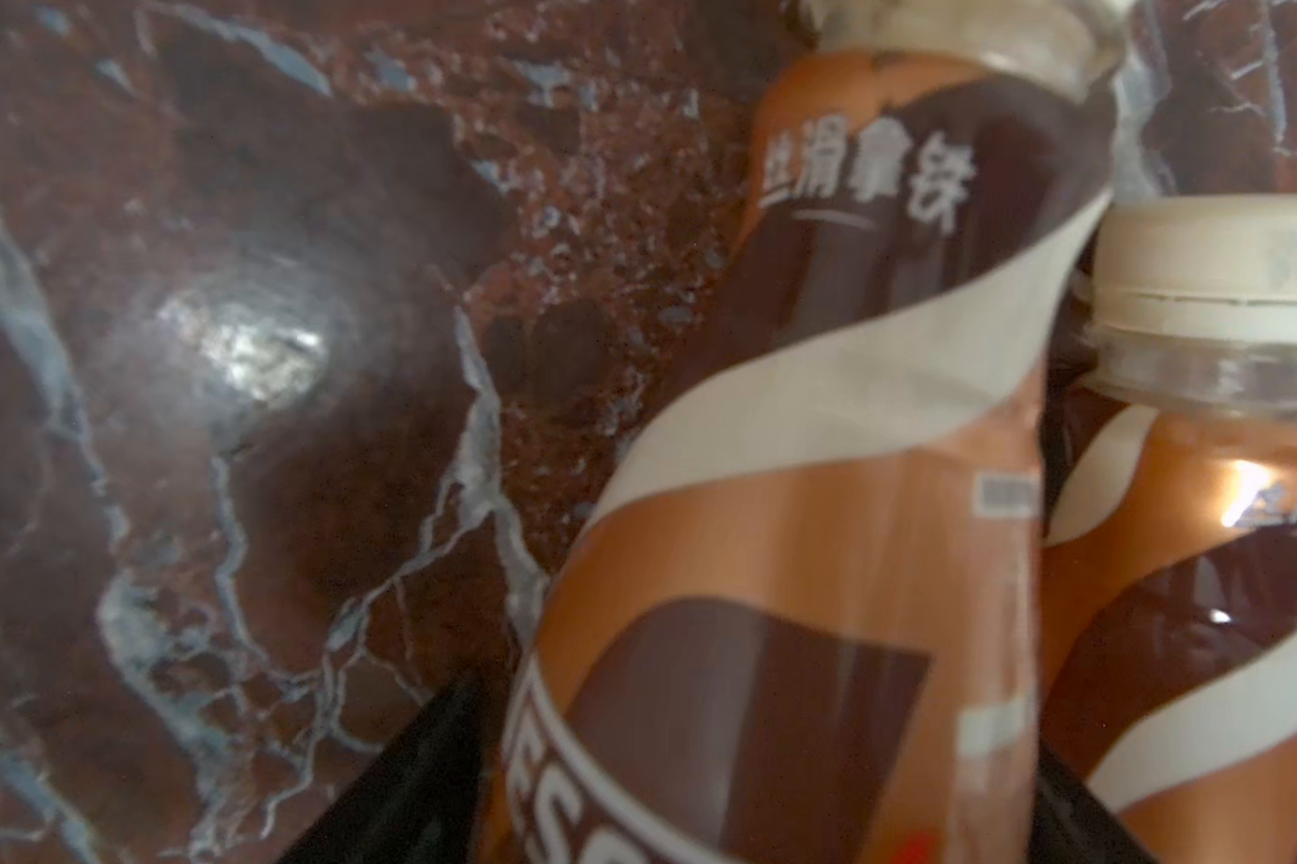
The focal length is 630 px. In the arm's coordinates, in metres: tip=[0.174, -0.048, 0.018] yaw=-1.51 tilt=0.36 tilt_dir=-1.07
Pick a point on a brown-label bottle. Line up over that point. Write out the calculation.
Brown-label bottle: pixel (1200, 725)
Where the gripper would land: (681, 653)
Error right in the picture ≈ 0.060 m
Error up in the picture ≈ 0.006 m (measured parallel to the ground, though from here the point appears below the landing spot)
Picture right, in the arm's axes = (cos(yaw), sin(yaw)) = (cos(-1.51), sin(-1.51)) = (0.061, -0.998)
Picture up, in the arm's axes = (-sin(yaw), cos(yaw)) = (0.998, 0.061)
Move = error right · picture right + error up · picture up = 0.060 · (0.061, -0.998) + 0.006 · (0.998, 0.061) = (0.010, -0.060) m
New position = tip + move = (0.174, -0.048) + (0.010, -0.060) = (0.184, -0.108) m
Length of the move = √(0.010² + (-0.060)²) = 0.061 m
Lined up before moving (within 0.02 m)? 0.061 ≥ 0.02, so no
